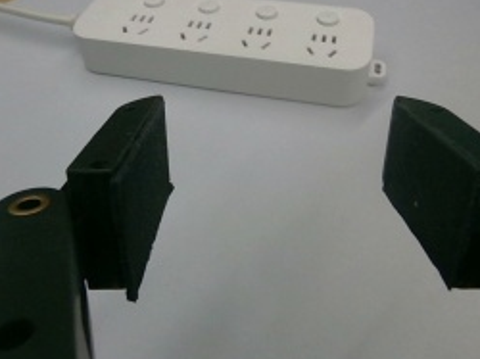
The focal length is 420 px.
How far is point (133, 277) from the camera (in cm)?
8.3
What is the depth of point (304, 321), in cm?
18.7
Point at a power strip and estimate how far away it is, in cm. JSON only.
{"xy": [273, 48], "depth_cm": 26.5}
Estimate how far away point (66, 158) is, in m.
0.255
